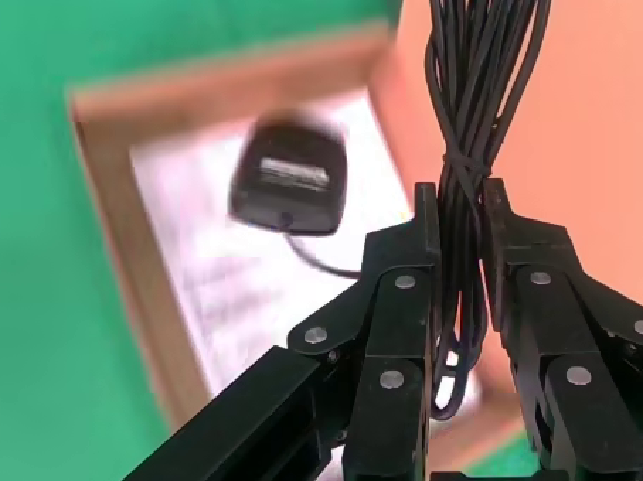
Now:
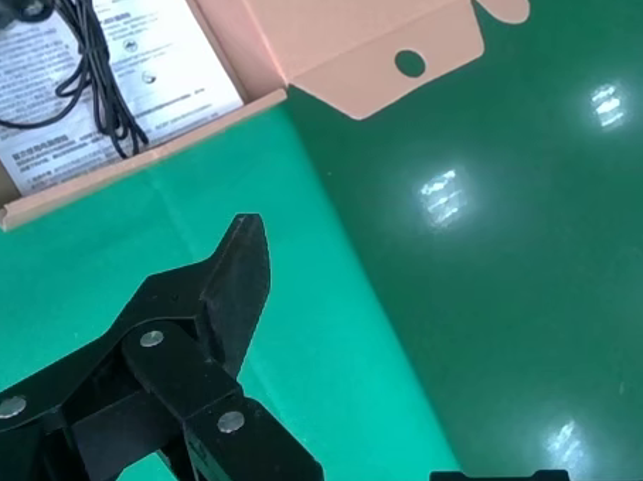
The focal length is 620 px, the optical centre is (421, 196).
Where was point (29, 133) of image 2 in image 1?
hidden
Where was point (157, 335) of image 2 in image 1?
on the gripper
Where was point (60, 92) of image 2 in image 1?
hidden
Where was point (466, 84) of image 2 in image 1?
out of view
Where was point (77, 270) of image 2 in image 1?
out of view
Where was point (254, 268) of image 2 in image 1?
on the gripper
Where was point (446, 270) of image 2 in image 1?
out of view
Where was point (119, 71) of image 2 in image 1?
hidden
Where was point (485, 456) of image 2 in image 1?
out of view
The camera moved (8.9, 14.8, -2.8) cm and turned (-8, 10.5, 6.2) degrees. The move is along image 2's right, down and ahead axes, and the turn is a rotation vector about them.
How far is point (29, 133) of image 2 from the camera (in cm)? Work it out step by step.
Match in image 1: hidden, so can't triangulate
Depth by eye ≈ 36.3 cm
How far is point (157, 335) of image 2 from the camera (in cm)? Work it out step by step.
Match in image 1: it moves with the camera, so can't triangulate
Depth by eye ≈ 10.1 cm
